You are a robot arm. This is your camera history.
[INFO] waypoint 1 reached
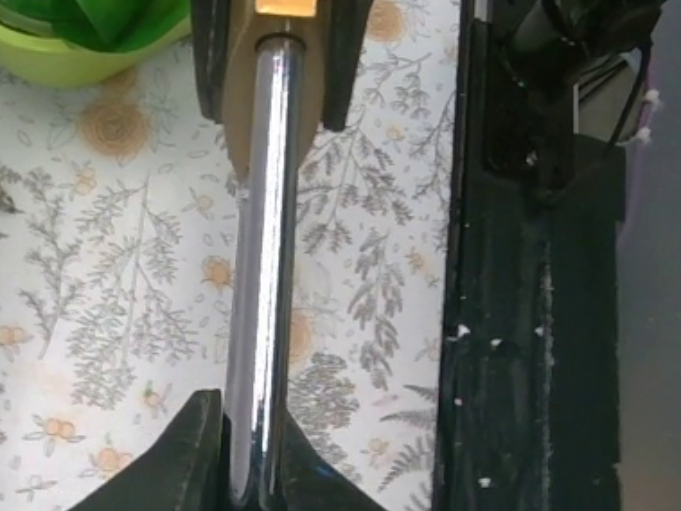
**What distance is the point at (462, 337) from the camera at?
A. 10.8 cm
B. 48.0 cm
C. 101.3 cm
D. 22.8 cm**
B.

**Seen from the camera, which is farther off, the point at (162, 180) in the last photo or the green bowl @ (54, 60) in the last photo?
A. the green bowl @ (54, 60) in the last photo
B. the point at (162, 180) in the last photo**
B.

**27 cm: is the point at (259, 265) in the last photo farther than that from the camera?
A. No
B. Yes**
A.

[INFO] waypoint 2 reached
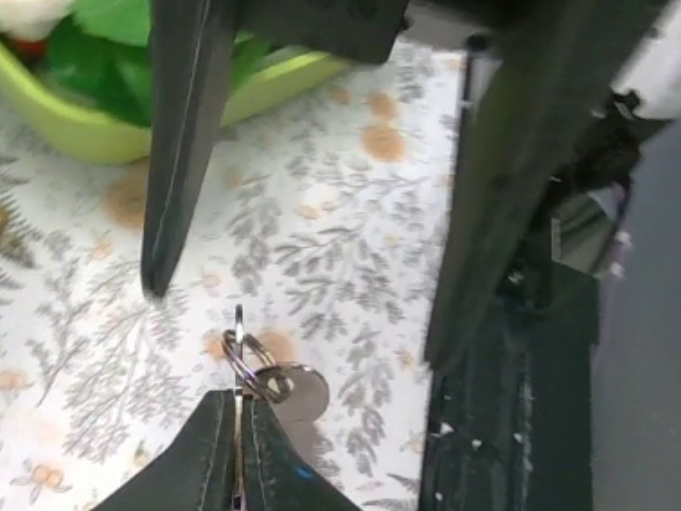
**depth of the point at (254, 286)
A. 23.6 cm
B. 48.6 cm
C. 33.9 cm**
B.

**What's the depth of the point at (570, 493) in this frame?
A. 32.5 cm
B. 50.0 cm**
B.

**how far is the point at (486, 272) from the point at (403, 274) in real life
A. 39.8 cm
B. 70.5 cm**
A.

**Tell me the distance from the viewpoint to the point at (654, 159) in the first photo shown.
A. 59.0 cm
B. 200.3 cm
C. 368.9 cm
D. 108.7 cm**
A.

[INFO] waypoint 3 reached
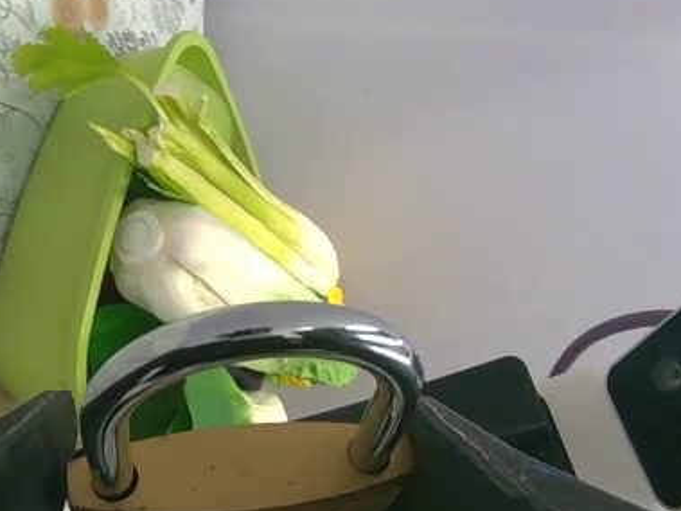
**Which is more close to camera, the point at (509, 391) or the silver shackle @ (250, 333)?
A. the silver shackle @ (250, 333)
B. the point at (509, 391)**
A.

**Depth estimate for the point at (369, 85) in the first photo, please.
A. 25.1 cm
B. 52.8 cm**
B.

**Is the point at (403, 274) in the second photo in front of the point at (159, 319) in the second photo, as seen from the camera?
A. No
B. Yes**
A.

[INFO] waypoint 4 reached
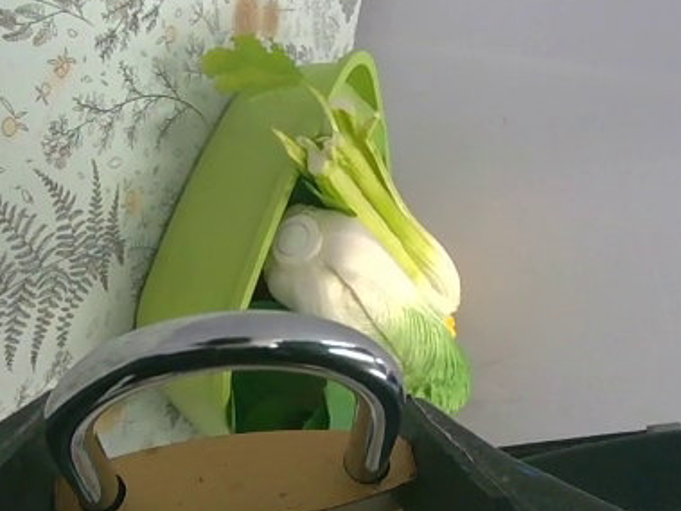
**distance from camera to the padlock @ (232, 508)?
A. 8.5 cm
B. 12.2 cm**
B.

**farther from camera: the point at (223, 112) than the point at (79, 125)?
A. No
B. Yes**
B.

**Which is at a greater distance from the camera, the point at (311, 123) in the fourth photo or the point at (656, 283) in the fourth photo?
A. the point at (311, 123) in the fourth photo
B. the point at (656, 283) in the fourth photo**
B.

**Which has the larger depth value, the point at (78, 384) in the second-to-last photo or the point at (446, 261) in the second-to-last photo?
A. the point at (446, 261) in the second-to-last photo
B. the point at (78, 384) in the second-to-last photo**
A.

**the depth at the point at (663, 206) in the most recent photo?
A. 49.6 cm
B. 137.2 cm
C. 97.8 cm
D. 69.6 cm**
D.

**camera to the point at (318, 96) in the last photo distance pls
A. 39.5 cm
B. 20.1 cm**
A.

